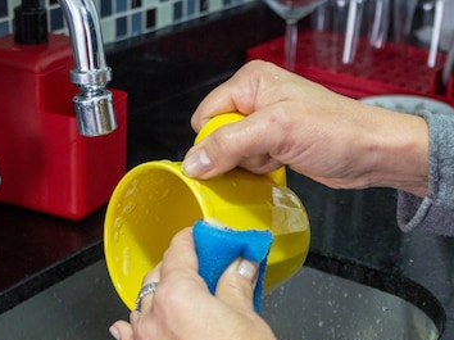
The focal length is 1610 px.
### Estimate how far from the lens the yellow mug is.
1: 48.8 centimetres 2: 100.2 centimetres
2

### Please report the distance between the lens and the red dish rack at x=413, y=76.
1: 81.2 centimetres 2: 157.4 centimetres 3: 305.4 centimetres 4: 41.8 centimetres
2

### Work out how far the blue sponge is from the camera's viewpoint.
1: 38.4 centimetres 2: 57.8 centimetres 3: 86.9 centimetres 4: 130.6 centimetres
3

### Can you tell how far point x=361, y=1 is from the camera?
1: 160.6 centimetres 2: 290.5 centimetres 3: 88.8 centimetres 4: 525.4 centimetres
1

